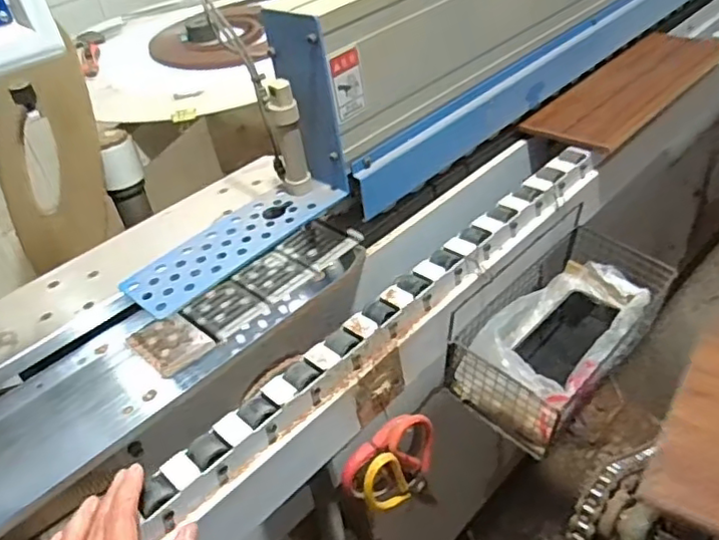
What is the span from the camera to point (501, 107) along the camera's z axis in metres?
0.780

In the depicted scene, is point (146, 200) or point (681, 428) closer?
point (681, 428)

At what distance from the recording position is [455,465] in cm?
123.5

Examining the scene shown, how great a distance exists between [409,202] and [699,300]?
163.4cm

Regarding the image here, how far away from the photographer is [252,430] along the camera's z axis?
497mm

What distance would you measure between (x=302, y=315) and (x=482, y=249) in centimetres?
20.4

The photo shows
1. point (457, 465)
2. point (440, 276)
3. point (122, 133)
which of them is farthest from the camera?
point (457, 465)

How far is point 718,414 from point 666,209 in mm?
1047

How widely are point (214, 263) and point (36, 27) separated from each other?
27.5 cm

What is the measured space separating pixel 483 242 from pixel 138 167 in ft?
2.353

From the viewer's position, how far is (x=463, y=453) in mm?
1231

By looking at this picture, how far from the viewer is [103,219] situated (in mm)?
1131

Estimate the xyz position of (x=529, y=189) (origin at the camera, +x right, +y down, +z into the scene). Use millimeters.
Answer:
(198, -94, 714)

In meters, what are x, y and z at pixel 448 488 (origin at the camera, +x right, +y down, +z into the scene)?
(0.181, 0.443, 1.251)

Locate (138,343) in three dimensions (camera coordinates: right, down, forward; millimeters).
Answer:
(-211, 70, 588)

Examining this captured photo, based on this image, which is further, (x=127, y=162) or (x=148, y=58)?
(x=148, y=58)

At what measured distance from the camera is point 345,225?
701 millimetres

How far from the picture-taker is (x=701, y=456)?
1.564 feet

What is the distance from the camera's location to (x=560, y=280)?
30.93 inches

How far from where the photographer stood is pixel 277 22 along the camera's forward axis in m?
0.568

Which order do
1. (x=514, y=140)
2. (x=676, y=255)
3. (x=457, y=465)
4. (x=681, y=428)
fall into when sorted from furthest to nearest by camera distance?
(x=676, y=255), (x=457, y=465), (x=514, y=140), (x=681, y=428)

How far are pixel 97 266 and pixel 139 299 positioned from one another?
13.3 centimetres

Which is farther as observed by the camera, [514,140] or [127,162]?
[127,162]
